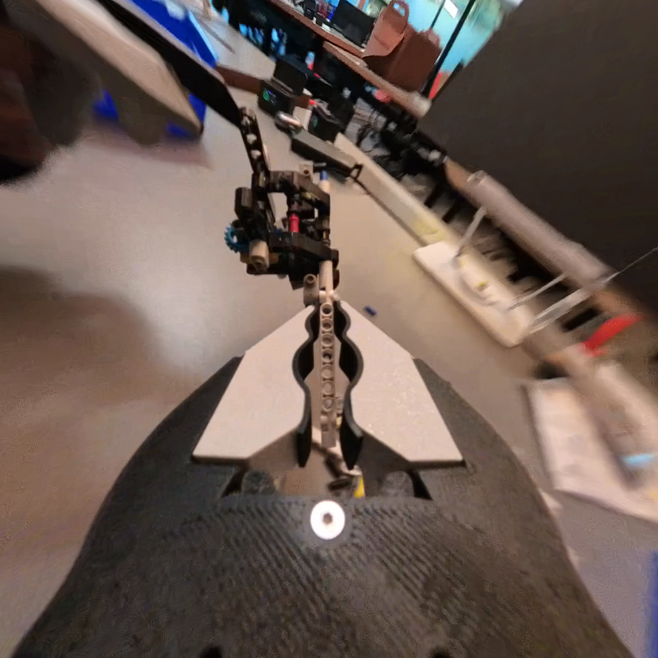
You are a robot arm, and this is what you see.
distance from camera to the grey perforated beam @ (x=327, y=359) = 0.127 metres
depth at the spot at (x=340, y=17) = 2.492 metres
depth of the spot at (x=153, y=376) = 0.189 metres
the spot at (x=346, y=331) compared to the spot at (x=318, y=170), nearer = the spot at (x=346, y=331)
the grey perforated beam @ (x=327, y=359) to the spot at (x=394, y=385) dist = 0.048 metres
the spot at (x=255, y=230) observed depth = 0.127 metres
